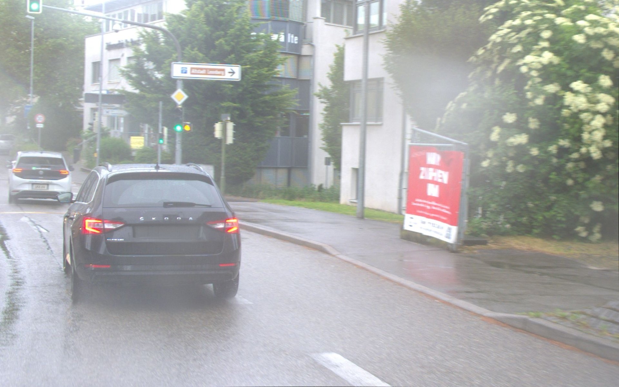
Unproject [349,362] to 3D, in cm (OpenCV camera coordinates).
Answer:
(33, 133, 854)

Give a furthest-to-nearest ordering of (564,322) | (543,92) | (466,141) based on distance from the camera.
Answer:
(466,141), (543,92), (564,322)

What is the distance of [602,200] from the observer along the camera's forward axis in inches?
816

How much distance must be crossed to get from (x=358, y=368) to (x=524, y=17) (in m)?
16.4

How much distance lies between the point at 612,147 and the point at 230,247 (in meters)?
10.6

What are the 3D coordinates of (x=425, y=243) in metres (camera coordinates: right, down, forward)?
(2.06, 0.93, 19.40)

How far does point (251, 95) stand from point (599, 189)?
1420 inches

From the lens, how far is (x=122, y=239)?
1058 centimetres

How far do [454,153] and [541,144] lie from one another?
3.17 meters

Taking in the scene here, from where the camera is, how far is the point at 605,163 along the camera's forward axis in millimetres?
20509

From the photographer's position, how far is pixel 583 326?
950cm

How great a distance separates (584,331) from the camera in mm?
9410

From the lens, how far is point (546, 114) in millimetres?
20791

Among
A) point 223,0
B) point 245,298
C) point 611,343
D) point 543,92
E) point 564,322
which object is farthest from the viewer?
point 223,0

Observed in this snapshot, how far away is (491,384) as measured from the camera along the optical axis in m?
7.81

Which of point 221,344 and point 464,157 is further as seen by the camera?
point 464,157

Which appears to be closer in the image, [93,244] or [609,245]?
[93,244]

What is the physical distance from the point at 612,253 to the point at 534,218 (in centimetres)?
169

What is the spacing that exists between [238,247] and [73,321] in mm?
1722

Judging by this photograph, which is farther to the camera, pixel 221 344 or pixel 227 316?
pixel 227 316

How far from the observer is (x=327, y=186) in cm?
6308

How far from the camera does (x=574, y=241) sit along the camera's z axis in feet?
67.9

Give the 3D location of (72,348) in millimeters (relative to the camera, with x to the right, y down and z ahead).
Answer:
(-2189, 1472, 10284)
